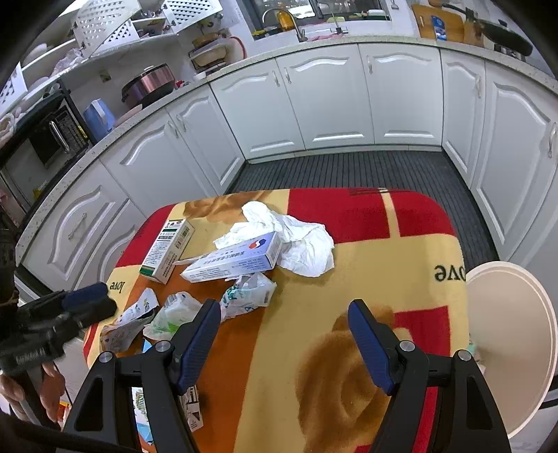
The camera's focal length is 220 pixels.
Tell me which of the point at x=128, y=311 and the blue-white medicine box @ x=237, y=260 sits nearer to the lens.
The blue-white medicine box @ x=237, y=260

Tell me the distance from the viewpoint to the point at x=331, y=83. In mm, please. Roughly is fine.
906 millimetres

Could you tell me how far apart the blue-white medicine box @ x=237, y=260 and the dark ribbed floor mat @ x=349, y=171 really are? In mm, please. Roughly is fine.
1129 millimetres

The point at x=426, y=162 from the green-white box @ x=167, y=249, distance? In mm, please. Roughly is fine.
1360 millimetres

